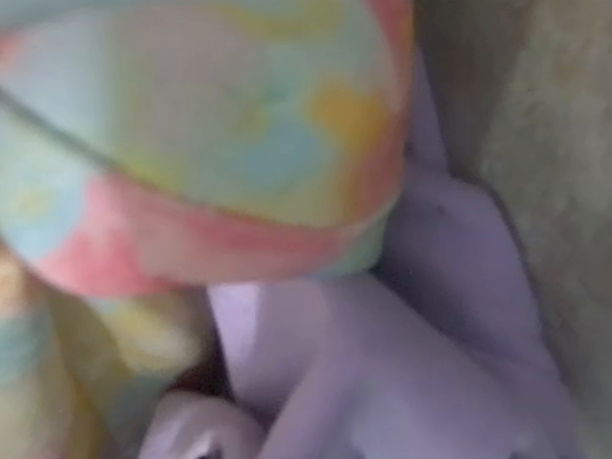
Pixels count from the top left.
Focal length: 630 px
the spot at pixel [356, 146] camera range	5.4cm
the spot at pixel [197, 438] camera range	11.3cm
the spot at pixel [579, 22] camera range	6.9cm
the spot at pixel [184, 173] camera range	5.0cm
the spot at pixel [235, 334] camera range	10.8cm
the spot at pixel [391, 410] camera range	8.1cm
